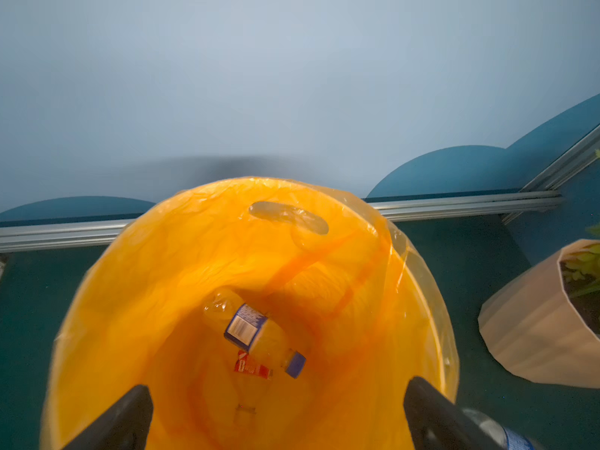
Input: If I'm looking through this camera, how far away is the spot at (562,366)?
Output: 394 millimetres
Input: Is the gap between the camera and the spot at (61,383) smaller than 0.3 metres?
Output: yes
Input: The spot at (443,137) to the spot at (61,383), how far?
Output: 564 millimetres
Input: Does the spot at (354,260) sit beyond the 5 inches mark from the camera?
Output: yes
